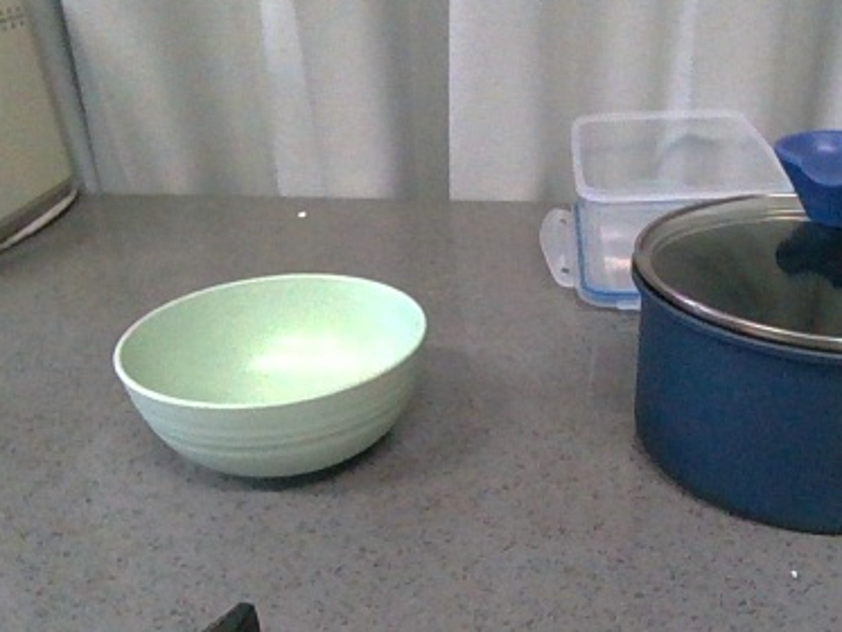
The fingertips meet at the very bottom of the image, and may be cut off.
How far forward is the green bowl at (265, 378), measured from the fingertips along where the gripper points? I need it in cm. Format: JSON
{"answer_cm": 32.2}
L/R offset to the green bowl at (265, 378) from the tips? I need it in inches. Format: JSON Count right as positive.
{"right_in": -5.7}
